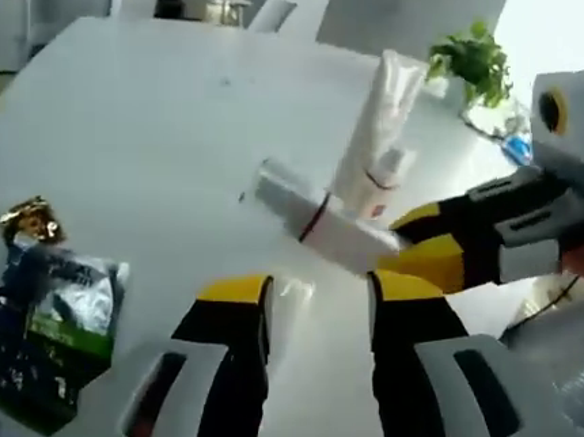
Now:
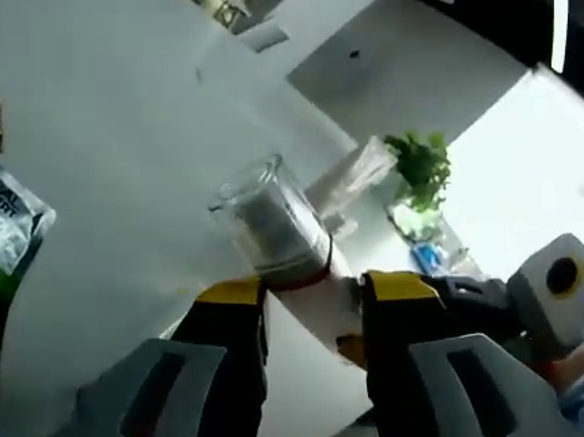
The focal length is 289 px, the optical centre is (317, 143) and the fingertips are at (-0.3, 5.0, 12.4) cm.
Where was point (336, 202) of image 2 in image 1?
[387, 135]
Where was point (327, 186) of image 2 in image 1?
[371, 122]
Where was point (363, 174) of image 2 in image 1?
[399, 94]
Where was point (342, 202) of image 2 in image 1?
[394, 132]
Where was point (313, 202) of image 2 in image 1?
[364, 145]
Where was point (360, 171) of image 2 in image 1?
[394, 92]
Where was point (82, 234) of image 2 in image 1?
[159, 268]
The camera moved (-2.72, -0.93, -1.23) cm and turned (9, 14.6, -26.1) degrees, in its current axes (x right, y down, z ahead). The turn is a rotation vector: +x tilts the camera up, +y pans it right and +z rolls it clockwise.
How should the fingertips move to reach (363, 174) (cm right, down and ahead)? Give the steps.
In image 1: (399, 94)
Lens distortion: too large to triangulate
Estimated depth: about 26.8 cm
Right of the camera = (x - centre x) * depth / focal length = (363 - 317) * 26.8 / 289 = 4.3 cm
Down from the camera = (y - centre y) * depth / focal length = (174 - 143) * 26.8 / 289 = 2.9 cm
Offset = (right, down, depth) - fingertips = (4.3, 2.9, 26.8) - (-0.3, 5.0, 12.4) = (4.6, -2.1, 14.4) cm
Between the fingers? no
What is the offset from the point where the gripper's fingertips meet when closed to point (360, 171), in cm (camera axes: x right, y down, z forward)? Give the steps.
In image 1: (394, 92)
Lens distortion: too large to triangulate
Estimated depth: about 26.3 cm
Right of the camera = (x - centre x) * depth / focal length = (360 - 317) * 26.3 / 289 = 3.9 cm
Down from the camera = (y - centre y) * depth / focal length = (171 - 143) * 26.3 / 289 = 2.5 cm
Offset = (right, down, depth) - fingertips = (3.9, 2.5, 26.3) - (-0.3, 5.0, 12.4) = (4.2, -2.5, 13.9) cm
Between the fingers? no
